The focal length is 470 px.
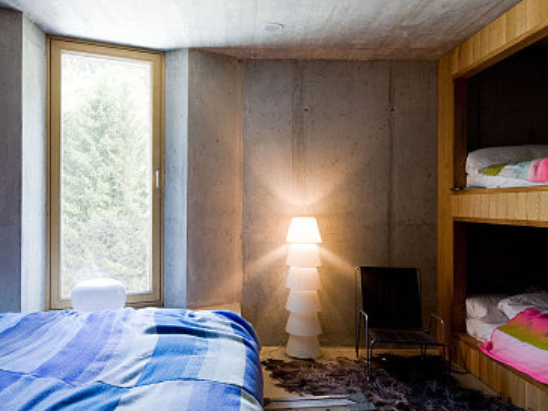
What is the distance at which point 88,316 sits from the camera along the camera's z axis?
92.0 inches

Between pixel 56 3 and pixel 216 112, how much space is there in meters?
1.45

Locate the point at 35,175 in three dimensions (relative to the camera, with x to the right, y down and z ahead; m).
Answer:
(-1.78, -0.23, 3.53)

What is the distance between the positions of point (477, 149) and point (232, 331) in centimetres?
292

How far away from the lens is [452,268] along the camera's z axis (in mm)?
3985

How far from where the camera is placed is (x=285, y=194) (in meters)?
4.30

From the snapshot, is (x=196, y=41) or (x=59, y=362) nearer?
(x=59, y=362)

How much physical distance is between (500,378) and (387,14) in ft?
8.72

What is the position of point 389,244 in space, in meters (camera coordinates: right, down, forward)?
(1.07, 0.36, 4.34)

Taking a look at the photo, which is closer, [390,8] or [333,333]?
[390,8]

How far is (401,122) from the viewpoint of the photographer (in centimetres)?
433

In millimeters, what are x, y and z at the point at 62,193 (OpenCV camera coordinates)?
(-1683, -96, 3768)

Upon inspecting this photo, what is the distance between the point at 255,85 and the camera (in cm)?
429

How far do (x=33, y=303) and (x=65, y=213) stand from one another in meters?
0.72

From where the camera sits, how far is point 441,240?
13.8 ft

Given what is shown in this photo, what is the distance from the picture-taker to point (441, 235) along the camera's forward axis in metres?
4.21

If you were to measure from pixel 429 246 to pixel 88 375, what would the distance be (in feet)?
11.3

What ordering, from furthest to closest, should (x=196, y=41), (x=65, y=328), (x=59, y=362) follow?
1. (x=196, y=41)
2. (x=65, y=328)
3. (x=59, y=362)

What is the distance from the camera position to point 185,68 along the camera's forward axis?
4010mm

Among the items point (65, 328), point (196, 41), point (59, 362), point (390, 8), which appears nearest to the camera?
point (59, 362)

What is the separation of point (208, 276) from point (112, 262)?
808mm

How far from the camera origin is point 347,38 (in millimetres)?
3760
